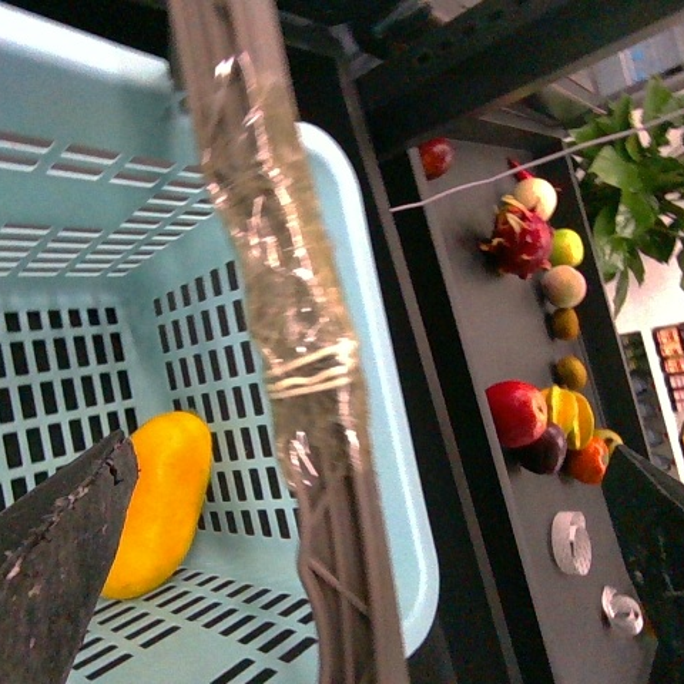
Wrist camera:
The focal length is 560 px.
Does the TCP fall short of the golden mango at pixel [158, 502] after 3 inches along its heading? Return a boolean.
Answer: True
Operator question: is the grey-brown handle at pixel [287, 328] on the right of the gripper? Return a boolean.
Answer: False
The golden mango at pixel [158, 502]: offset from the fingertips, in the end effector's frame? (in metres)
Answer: left 0.104; down 0.185; forward 0.166
